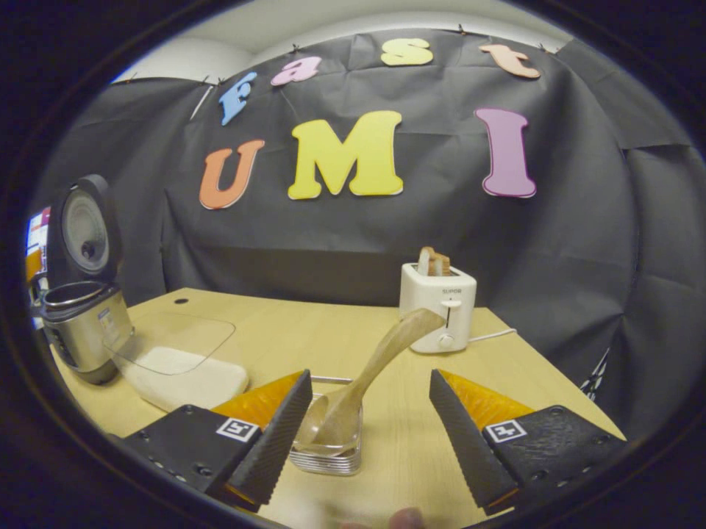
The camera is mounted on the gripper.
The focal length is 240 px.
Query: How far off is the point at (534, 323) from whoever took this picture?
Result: 0.535 metres
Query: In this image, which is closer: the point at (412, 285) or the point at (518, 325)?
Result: The point at (412, 285)
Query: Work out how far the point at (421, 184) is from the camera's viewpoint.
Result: 0.577 metres
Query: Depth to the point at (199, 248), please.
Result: 0.849 metres
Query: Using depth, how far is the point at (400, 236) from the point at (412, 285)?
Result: 0.219 metres
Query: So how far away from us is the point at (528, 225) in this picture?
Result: 0.513 metres
